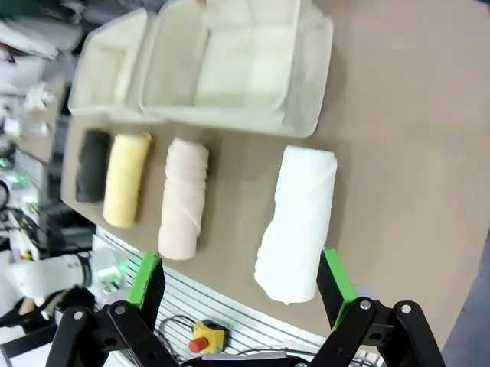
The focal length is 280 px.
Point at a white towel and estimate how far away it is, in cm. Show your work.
Position in the image: (298, 222)
Edge pixels: (272, 220), (327, 232)
Apparent span = sqrt((327 - 272)^2 + (232 - 220)^2) = 56 px
Physical span ≈ 7.7 cm
Distance from the camera = focal length * physical span / apparent span = 280 * 7.7 / 56 = 38.5 cm
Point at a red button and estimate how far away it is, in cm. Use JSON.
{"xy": [200, 341], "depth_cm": 62.1}
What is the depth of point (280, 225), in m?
0.364
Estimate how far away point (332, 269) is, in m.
0.120
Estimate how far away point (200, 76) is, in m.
0.525
